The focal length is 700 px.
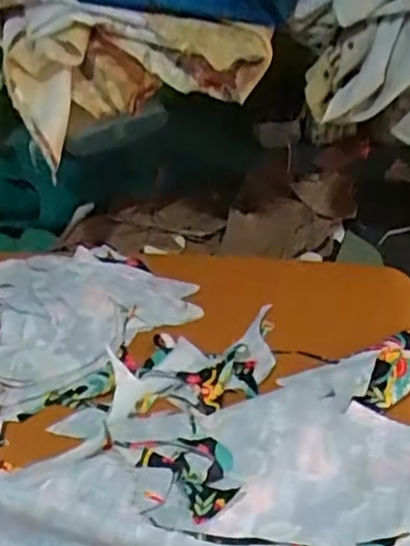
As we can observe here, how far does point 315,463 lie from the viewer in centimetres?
44.5

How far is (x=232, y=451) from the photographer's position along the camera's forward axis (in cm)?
45.1

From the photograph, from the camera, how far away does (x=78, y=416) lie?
513 millimetres

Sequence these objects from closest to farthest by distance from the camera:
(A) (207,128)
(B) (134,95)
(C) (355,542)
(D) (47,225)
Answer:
(C) (355,542) < (B) (134,95) < (D) (47,225) < (A) (207,128)

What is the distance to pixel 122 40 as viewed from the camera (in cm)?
63.2

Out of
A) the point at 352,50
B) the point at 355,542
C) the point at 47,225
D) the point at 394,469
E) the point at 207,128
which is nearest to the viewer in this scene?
the point at 355,542

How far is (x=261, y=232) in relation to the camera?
826 millimetres

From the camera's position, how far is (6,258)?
0.686 m

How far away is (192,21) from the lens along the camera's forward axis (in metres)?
0.606

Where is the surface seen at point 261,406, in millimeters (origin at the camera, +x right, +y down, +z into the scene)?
(38, 92, 473)

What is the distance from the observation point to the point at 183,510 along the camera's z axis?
0.427 metres

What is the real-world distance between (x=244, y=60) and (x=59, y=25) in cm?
16.4

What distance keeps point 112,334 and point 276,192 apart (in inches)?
12.25

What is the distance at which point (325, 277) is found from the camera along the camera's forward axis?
64.5 centimetres

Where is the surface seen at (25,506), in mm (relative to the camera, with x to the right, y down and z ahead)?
(-104, 136, 401)

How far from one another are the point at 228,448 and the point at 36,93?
376 mm

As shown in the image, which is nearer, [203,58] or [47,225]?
[203,58]

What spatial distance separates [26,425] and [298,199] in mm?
421

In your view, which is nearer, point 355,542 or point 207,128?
point 355,542

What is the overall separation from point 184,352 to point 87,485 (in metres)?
0.135

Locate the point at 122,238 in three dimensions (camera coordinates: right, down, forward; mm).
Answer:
(-92, -37, 811)

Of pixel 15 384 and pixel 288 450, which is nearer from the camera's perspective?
pixel 288 450

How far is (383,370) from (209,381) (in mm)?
129
